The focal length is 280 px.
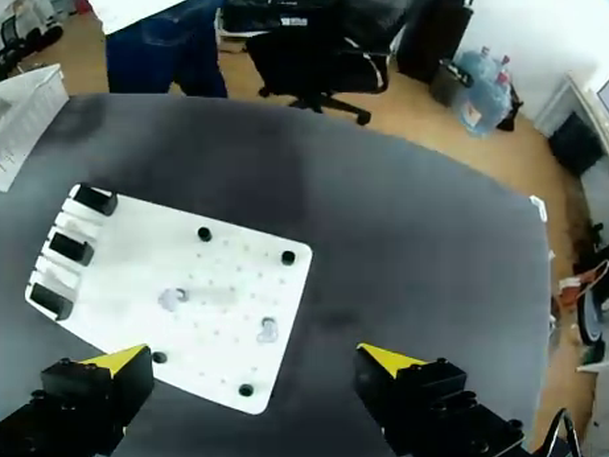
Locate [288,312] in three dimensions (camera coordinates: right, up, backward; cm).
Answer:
(-1.3, -7.2, -23.4)

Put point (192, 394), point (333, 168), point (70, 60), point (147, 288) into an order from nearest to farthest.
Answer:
point (192, 394) < point (147, 288) < point (333, 168) < point (70, 60)

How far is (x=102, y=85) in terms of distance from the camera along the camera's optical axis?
1.444m

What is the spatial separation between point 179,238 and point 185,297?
61 millimetres

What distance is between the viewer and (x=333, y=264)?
0.866 ft

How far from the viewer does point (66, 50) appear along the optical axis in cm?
175.4

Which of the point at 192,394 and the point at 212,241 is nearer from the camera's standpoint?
the point at 192,394

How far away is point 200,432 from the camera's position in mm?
182

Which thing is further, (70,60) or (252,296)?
(70,60)

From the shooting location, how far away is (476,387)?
227mm

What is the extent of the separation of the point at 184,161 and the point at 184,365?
0.722 feet

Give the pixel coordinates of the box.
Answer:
[21, 103]

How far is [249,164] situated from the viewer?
302 mm

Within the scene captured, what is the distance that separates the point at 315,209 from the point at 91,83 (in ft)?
7.374

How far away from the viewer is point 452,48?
4.549ft

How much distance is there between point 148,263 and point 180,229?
0.046 metres

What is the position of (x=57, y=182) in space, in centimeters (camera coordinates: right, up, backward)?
(-32.8, 7.3, -26.6)

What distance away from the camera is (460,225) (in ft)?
1.002

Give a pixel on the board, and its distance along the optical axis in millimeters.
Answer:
(175,263), 239 millimeters
